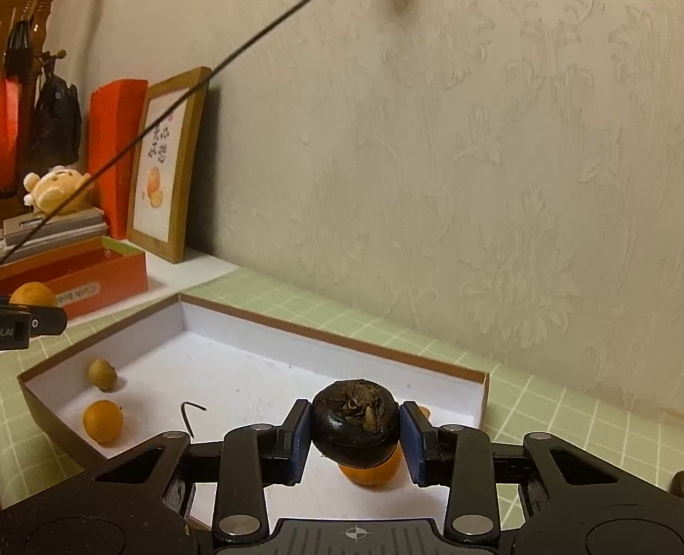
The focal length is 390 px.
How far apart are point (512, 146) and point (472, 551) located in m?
0.39

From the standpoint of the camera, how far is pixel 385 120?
0.45 metres

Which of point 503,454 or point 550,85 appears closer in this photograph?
point 503,454

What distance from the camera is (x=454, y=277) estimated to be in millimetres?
439

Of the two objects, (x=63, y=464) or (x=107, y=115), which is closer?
(x=63, y=464)

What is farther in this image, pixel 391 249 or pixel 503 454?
pixel 391 249

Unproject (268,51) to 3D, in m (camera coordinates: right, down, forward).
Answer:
(-0.115, -0.353, 0.539)

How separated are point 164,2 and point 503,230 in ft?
2.96

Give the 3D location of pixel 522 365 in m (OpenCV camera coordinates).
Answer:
(0.202, 0.096, 0.405)

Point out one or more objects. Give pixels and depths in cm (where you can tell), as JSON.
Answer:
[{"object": "dark water chestnut", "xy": [354, 421]}, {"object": "green checked cloth", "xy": [596, 426], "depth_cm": 29.1}, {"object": "orange fruit", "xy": [370, 471]}, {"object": "small tan fruit", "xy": [102, 374], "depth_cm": 30.0}]

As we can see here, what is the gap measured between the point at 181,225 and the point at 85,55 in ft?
3.73

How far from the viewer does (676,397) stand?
29.0 cm

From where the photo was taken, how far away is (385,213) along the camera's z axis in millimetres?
480

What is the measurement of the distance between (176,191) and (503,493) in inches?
25.37

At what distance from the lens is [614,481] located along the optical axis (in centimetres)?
5.9

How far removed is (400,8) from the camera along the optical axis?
0.40 metres

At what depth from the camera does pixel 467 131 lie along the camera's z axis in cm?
39.1

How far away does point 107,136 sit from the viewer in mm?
756
